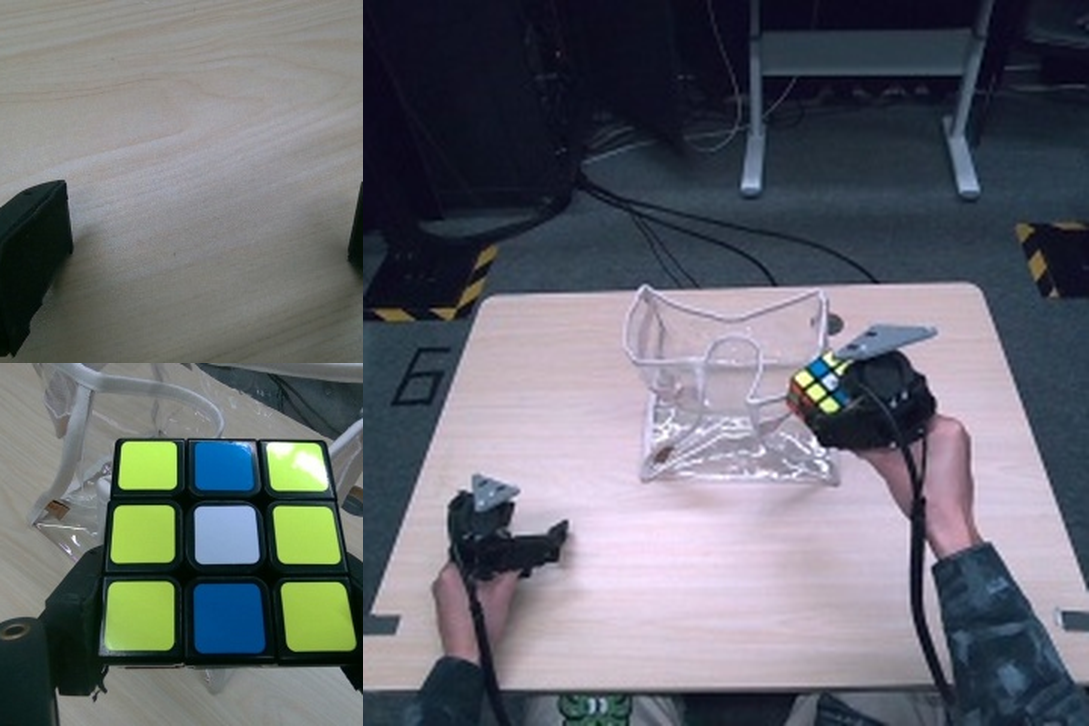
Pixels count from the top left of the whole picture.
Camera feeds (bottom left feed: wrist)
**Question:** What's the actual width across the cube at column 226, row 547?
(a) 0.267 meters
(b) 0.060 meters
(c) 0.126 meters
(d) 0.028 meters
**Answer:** b

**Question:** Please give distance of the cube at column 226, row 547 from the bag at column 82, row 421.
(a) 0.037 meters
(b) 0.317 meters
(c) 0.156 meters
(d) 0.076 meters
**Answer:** c

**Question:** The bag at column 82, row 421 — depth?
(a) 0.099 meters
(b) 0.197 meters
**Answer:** b

